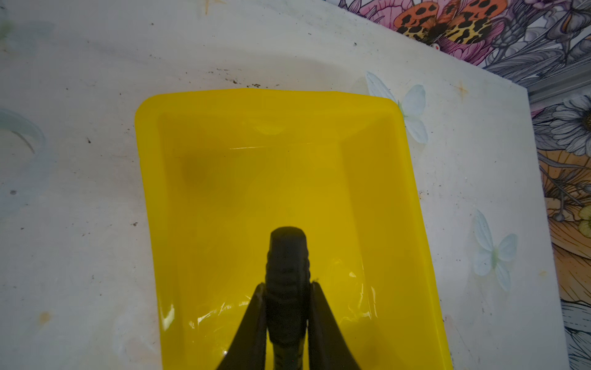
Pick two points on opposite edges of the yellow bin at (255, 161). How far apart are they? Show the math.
Physical span ≈ 17.6 cm
Edge pixels: (152, 250), (421, 219)
Span in pixels = sqrt((421 - 152)^2 + (250 - 219)^2) = 271 px
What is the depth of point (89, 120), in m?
0.158
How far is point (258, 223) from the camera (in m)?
0.187
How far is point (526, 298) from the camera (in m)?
0.311
